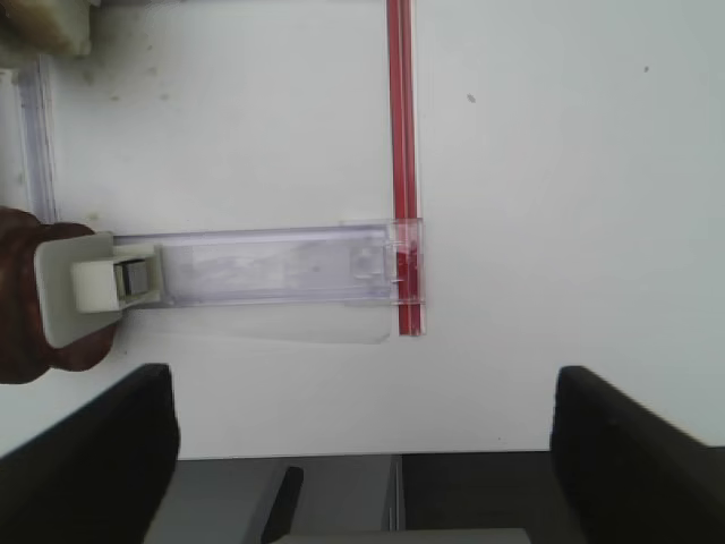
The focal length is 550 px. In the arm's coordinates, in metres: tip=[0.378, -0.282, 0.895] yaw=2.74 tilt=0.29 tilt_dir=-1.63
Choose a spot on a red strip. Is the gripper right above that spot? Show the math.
Red strip: pixel (403, 187)
Where the gripper would land: (392, 296)
Gap right in the picture ≈ 0.004 m
Gap up in the picture ≈ 0.049 m
Picture right, in the arm's axes = (cos(yaw), sin(yaw)) = (cos(2.74), sin(2.74)) = (-0.920, 0.391)
Picture up, in the arm's axes = (-sin(yaw), cos(yaw)) = (-0.391, -0.920)
Move = gap right × picture right + gap up × picture up = 0.004 × (-0.920, 0.391) + 0.049 × (-0.391, -0.920) = (-0.023, -0.044) m
New position = tip + move = (0.378, -0.282) + (-0.023, -0.044) = (0.355, -0.326) m
Length of the move = √((-0.023)² + (-0.044)²) = 0.050 m
Lined up (within 0.02 m)? 0.050 ≥ 0.02, so no
